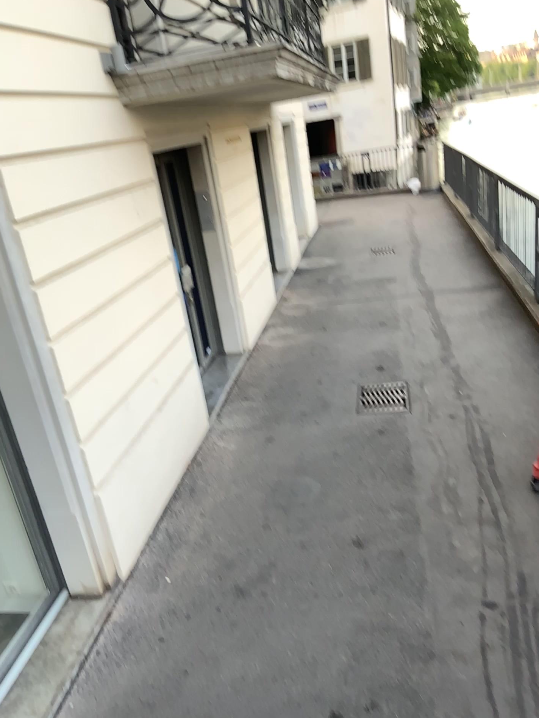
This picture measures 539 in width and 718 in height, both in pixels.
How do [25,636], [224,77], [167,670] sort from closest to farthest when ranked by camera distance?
1. [167,670]
2. [25,636]
3. [224,77]

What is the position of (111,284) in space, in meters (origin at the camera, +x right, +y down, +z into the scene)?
(-0.91, -0.43, 3.48)

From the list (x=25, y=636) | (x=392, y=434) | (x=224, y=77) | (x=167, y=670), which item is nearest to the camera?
(x=167, y=670)

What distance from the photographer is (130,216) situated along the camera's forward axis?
381 centimetres

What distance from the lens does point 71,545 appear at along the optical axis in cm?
312

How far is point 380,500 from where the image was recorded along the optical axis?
12.0 ft

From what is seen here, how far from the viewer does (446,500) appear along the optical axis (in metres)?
3.55

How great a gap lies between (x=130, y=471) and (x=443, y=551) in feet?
5.84

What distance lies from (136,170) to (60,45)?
94cm

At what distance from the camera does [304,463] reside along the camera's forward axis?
4.18 metres

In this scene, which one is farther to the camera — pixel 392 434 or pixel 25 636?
pixel 392 434

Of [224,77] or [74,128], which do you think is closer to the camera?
[74,128]

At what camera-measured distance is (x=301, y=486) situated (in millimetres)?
3921

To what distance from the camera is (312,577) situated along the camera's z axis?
313 centimetres

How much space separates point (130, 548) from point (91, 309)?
1362 mm

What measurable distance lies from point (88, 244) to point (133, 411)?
102cm

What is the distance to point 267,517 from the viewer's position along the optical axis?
3.65 m

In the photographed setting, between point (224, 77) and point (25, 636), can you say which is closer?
point (25, 636)

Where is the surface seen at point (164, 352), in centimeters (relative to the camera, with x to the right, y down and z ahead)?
(-72, -4, 421)

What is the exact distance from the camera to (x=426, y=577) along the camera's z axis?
3.01m

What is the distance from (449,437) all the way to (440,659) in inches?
73.2

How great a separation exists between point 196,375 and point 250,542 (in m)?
1.78

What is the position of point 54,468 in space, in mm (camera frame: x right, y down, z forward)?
(-1042, 533, 2947)
